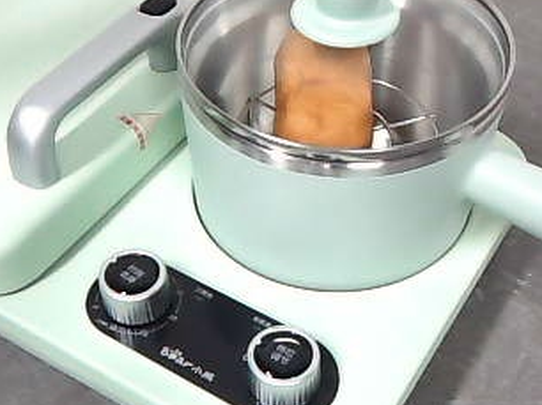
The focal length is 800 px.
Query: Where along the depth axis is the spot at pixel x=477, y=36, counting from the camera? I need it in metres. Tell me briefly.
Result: The camera is separated from the spot at pixel x=477, y=36 by 0.400m.
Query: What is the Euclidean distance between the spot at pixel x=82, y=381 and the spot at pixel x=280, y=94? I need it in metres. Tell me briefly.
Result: The distance of the spot at pixel x=82, y=381 from the spot at pixel x=280, y=94 is about 0.171m.
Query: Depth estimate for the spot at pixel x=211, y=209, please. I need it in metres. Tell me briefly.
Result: From where the picture was taken, the spot at pixel x=211, y=209 is about 0.403m away.
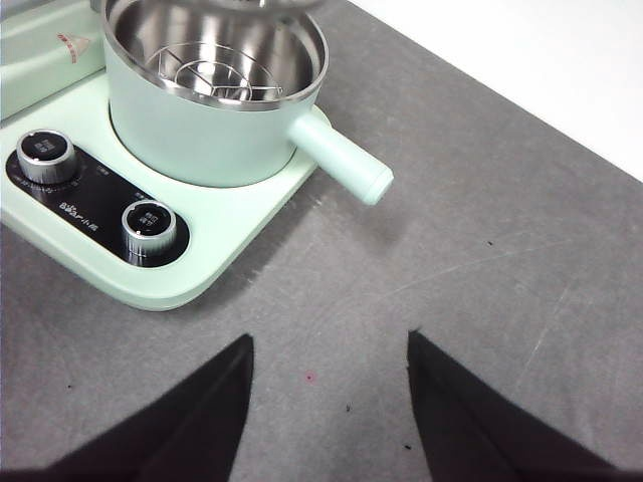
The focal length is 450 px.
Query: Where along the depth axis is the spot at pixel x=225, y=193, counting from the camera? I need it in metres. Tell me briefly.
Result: The camera is separated from the spot at pixel x=225, y=193 by 0.349m.
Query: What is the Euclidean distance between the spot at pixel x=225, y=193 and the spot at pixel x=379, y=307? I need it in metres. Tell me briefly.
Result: The distance of the spot at pixel x=225, y=193 from the spot at pixel x=379, y=307 is about 0.167m.
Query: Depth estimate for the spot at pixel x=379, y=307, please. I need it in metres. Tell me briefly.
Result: From where the picture was taken, the spot at pixel x=379, y=307 is about 0.404m away.
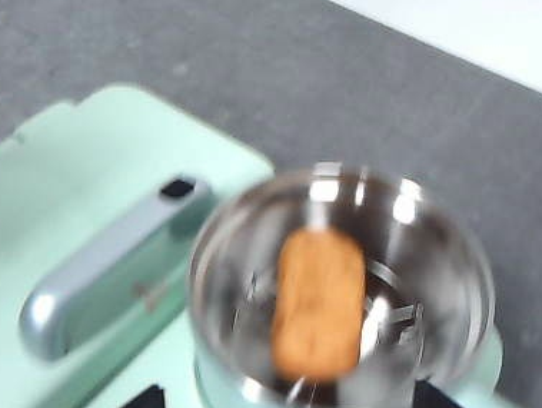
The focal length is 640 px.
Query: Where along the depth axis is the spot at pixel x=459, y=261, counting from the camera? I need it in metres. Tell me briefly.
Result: The camera is separated from the spot at pixel x=459, y=261 by 0.333m.
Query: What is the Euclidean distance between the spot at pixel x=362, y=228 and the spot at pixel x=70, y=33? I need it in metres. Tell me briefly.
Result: The distance of the spot at pixel x=362, y=228 from the spot at pixel x=70, y=33 is about 0.447m.
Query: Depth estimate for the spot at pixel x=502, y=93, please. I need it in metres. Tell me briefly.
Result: From where the picture was taken, the spot at pixel x=502, y=93 is about 0.647m away.
